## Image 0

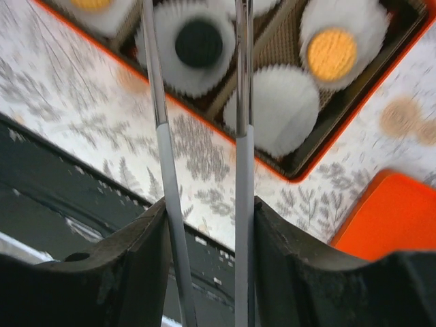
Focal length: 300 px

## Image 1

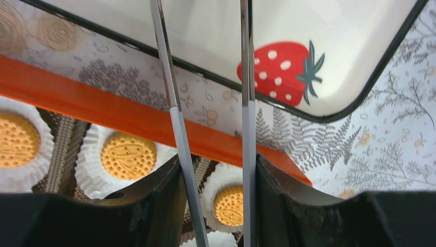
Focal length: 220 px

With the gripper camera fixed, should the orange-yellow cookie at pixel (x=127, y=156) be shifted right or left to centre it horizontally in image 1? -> right
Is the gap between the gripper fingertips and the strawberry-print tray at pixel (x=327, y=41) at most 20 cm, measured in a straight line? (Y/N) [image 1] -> Y.
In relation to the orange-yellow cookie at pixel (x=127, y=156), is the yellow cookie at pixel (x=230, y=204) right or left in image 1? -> right
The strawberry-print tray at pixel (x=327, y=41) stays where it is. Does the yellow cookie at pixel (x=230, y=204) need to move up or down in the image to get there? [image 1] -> up
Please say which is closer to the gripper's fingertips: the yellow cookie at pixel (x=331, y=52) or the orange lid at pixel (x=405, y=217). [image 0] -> yellow cookie
